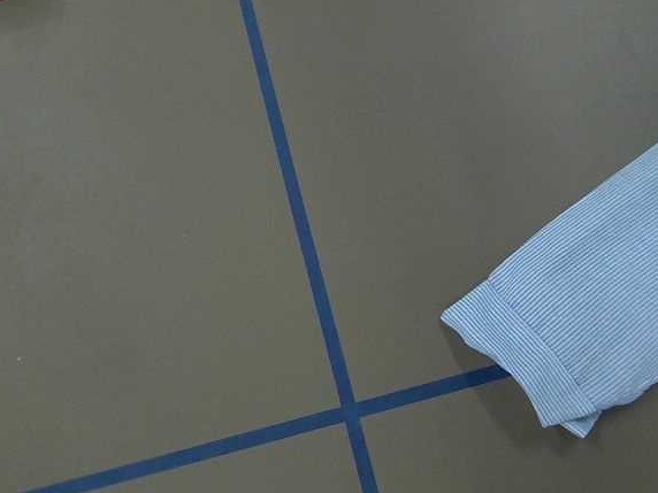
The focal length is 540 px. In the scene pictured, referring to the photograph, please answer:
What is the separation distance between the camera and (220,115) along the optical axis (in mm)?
415

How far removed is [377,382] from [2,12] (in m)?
0.432

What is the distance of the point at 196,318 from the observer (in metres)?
0.379

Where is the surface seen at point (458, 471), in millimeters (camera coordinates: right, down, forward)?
(83, 145, 344)

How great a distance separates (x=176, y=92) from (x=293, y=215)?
14.0cm

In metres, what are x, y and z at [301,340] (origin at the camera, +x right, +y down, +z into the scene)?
(-0.019, 0.065, 0.370)

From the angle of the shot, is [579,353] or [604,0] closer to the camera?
[579,353]

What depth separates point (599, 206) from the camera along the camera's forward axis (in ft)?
1.217

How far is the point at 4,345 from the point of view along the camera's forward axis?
0.384 metres

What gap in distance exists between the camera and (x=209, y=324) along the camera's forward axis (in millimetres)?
377

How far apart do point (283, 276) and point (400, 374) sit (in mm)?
106

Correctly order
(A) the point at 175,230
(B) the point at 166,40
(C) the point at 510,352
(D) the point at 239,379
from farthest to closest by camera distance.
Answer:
(B) the point at 166,40
(A) the point at 175,230
(D) the point at 239,379
(C) the point at 510,352

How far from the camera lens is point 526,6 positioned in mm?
419

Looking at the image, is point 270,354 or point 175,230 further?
point 175,230

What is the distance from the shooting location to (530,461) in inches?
13.50

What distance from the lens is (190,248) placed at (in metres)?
0.391

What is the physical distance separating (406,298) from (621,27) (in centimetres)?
27.3

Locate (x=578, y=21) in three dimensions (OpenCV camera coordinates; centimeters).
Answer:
(19.5, -17.7, 41.2)

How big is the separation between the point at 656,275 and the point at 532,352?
10.7 cm

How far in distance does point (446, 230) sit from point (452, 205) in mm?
20

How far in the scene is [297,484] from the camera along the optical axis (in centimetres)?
35.0

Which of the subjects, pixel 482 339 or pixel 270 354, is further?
pixel 270 354

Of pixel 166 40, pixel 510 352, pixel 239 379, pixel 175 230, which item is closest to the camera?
pixel 510 352
